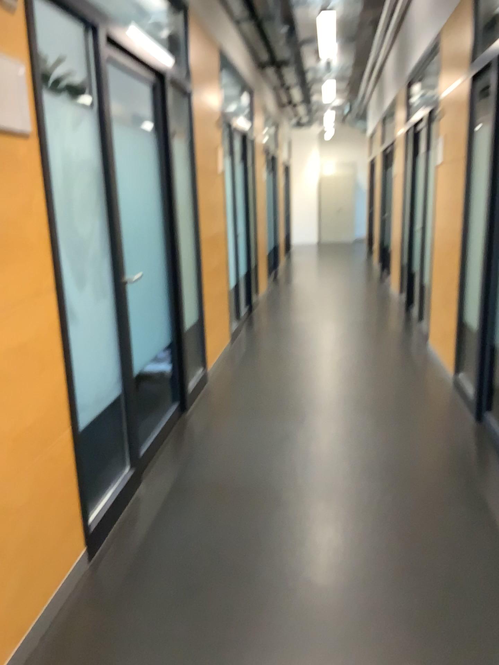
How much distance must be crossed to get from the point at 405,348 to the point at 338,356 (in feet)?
2.04

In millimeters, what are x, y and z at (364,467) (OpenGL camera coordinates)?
(577, -698, -2850)

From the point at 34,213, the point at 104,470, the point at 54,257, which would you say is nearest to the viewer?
the point at 34,213

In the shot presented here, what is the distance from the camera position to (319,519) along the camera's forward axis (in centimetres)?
242

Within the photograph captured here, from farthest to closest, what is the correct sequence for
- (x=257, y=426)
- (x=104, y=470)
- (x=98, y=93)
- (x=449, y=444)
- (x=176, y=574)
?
(x=257, y=426) > (x=449, y=444) > (x=104, y=470) > (x=98, y=93) > (x=176, y=574)

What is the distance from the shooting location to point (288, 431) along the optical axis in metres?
3.31

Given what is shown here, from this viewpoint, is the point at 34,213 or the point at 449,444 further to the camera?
the point at 449,444

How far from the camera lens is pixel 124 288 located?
2576 mm

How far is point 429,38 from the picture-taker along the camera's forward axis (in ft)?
15.1

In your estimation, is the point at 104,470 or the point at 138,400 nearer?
the point at 104,470

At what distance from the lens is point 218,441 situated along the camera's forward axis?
10.5ft

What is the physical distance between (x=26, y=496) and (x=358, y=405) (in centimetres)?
239

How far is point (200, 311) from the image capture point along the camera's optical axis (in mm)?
4148

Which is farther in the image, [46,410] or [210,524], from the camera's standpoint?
[210,524]

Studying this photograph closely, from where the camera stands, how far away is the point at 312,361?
4.66 m

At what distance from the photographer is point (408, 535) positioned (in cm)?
230

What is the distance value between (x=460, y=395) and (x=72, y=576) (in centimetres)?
263

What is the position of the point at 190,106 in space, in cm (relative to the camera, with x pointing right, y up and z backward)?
(-42, 154, -384)

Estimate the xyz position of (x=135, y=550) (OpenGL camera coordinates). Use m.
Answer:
(-0.46, -0.88, -2.24)

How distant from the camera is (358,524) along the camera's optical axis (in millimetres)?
2373

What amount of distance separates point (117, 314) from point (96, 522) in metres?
0.89

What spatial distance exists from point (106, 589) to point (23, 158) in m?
1.51

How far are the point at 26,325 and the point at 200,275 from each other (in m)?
2.43
